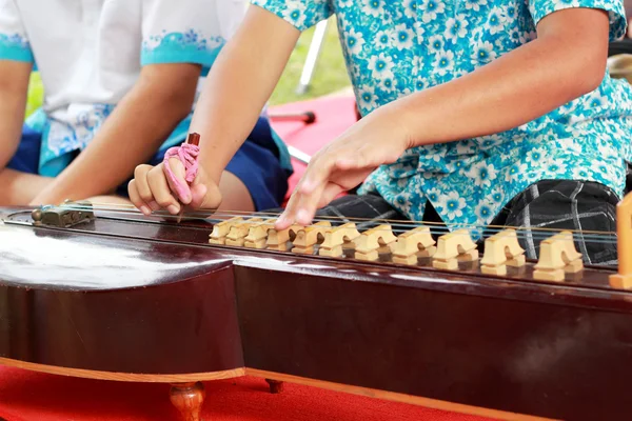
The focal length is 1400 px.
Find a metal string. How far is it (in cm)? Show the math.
Location: (329, 219)
Edges: (42, 206), (615, 236)
Apparent span = sqrt((615 - 42)**2 + (236 - 206)**2) = 574 px
Physical span ~ 61.6 cm
Distance from the camera = focal length * physical span / apparent span = 1400 * 61.6 / 574 = 150.2 cm
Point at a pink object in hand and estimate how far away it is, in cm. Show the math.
Location: (186, 161)
Edges: (176, 193), (192, 134)
Apparent span = sqrt((192 - 176)**2 + (193 - 134)**2) = 61 px
Physical span ~ 6.3 cm
Distance from the camera = focal length * physical span / apparent span = 1400 * 6.3 / 61 = 144.6 cm
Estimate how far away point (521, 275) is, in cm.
118.9
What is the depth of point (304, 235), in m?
1.304
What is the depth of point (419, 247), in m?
1.260
